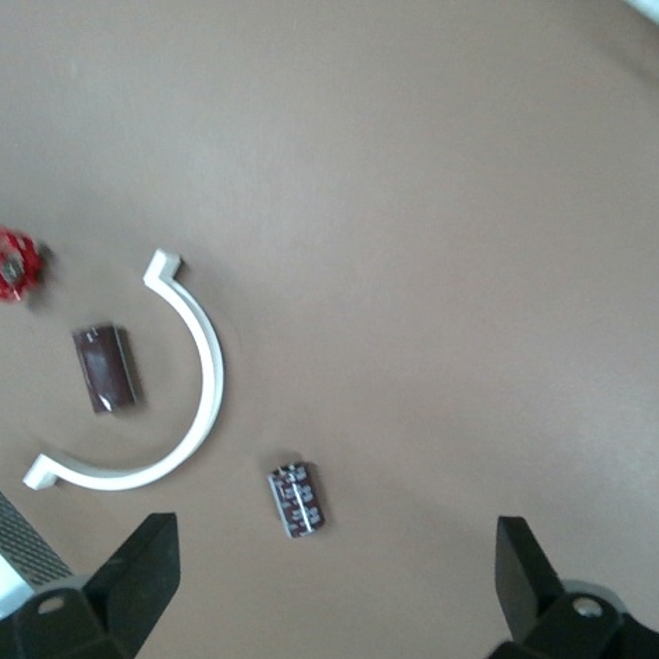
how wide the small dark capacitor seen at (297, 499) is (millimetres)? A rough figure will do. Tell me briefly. Around 28 millimeters, I'd say.
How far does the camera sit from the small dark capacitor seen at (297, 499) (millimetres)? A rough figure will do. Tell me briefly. 378 millimeters, roughly.
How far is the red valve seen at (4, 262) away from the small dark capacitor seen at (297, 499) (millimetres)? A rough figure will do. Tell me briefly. 259 millimeters
